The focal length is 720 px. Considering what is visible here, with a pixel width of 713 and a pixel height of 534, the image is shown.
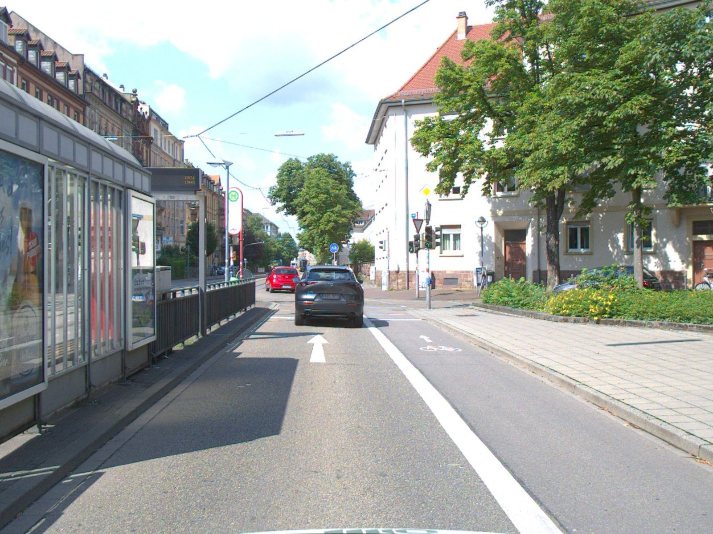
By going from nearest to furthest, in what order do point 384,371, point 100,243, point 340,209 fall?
point 100,243
point 384,371
point 340,209

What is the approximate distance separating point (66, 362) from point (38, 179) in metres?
1.69

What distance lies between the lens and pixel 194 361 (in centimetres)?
1067

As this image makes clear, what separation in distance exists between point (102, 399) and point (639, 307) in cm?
1219

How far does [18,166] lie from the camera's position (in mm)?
5399

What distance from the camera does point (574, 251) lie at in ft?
123

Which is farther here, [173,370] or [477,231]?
[477,231]

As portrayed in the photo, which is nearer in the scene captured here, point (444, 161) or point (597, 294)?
point (597, 294)

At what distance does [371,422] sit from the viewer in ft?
23.2

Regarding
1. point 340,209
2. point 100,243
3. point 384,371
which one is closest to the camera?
point 100,243

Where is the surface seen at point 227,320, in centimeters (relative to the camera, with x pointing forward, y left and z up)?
(1803, 323, -128)

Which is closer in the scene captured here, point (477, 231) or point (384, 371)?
point (384, 371)

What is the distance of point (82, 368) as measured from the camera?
693 cm

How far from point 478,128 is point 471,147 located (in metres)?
1.01

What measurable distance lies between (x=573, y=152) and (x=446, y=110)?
1549 cm

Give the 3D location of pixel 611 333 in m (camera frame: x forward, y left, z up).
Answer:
(14.50, -5.11, -1.26)

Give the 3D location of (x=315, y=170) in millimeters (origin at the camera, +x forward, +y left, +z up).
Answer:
(75824, 4348, 9728)

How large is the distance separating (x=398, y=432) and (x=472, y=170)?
29.1m

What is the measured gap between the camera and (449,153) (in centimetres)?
3322

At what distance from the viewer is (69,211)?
6660 mm

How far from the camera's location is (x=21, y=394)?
211 inches

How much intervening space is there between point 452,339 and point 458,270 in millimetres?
24622

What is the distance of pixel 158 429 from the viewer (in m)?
6.70
